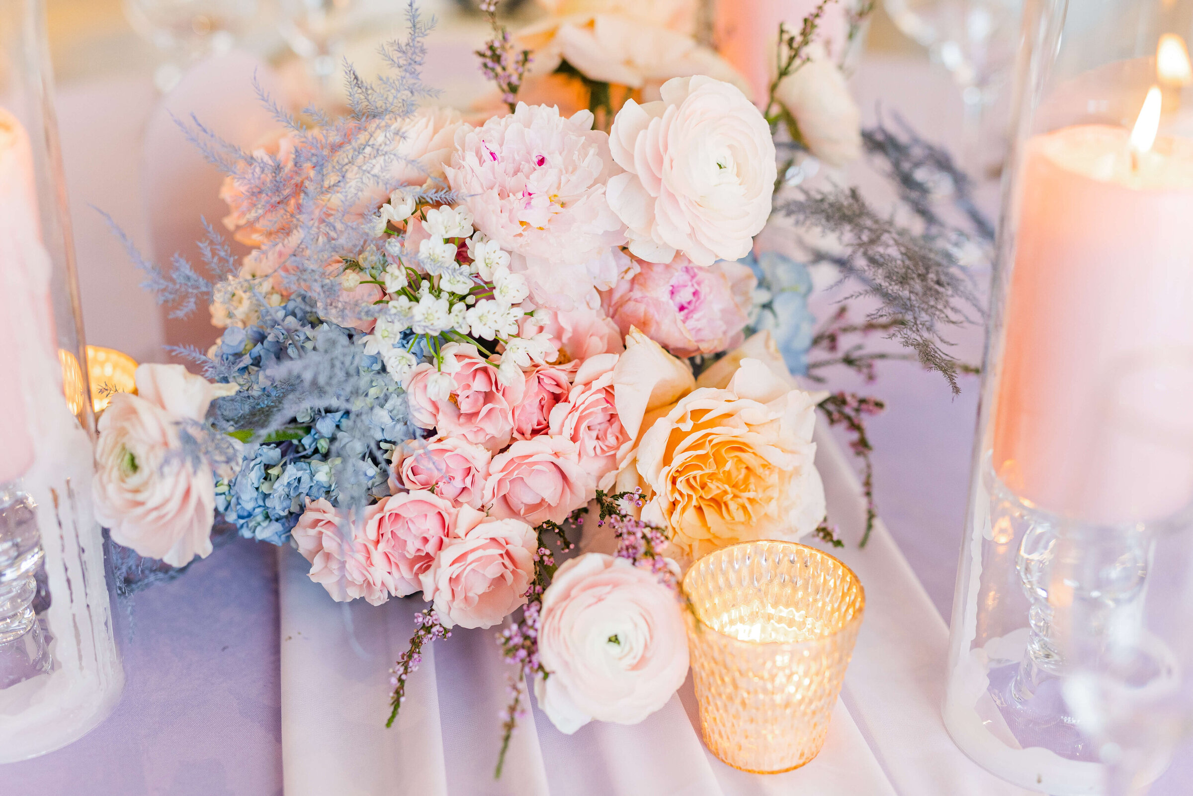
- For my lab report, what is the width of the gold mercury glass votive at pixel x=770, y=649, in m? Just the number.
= 0.057
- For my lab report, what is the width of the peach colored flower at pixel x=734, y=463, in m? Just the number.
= 0.079
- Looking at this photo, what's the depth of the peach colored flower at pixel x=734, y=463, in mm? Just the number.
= 505
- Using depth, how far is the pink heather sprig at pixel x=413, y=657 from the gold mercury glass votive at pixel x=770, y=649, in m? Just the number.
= 0.129
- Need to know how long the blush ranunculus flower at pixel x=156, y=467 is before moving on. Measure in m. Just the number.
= 0.066
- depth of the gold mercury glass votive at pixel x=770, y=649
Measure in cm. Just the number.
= 44.3
